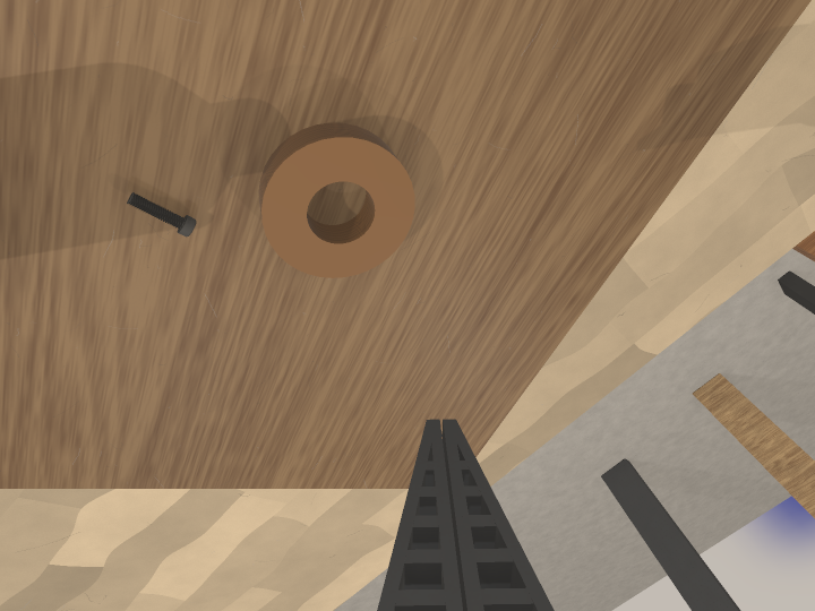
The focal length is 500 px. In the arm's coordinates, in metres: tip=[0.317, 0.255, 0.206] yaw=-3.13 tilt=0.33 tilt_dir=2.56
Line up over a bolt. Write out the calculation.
Bolt: at (163, 214)
Where the gripper would land: (341, 197)
Offset right in the picture ≈ -0.080 m
Offset up in the picture ≈ 0.006 m (as if seen from straight overhead; perspective puts the point's pixel below the landing spot)
Picture right, in the arm's axes = (cos(yaw), sin(yaw)) = (cos(-3.13), sin(-3.13)) = (-1.000, -0.012)
Picture up, in the arm's axes = (-sin(yaw), cos(yaw)) = (0.012, -1.000)
Move = offset right × picture right + offset up × picture up = -0.080 × (-1.000, -0.012) + 0.006 × (0.012, -1.000) = (0.080, -0.005) m
Target = tip + move = (0.317, 0.255) + (0.080, -0.005) = (0.397, 0.250) m
Length of the move = √(0.080² + (-0.005)²) = 0.080 m
Lined up before the move (within 0.02 m)? 0.080 ≥ 0.02, so no
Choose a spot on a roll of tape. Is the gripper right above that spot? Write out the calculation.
Roll of tape: at (318, 168)
Where the gripper would land: (341, 197)
Offset right in the picture ≈ -0.011 m
Offset up in the picture ≈ 0.024 m
Picture right, in the arm's axes = (cos(yaw), sin(yaw)) = (cos(-3.13), sin(-3.13)) = (-1.000, -0.012)
Picture up, in the arm's axes = (-sin(yaw), cos(yaw)) = (0.012, -1.000)
Move = offset right × picture right + offset up × picture up = -0.011 × (-1.000, -0.012) + 0.024 × (0.012, -1.000) = (0.011, -0.024) m
Target = tip + move = (0.317, 0.255) + (0.011, -0.024) = (0.328, 0.231) m
Length of the move = √(0.011² + (-0.024)²) = 0.026 m
Lined up (within 0.02 m)? 0.026 ≥ 0.02, so no
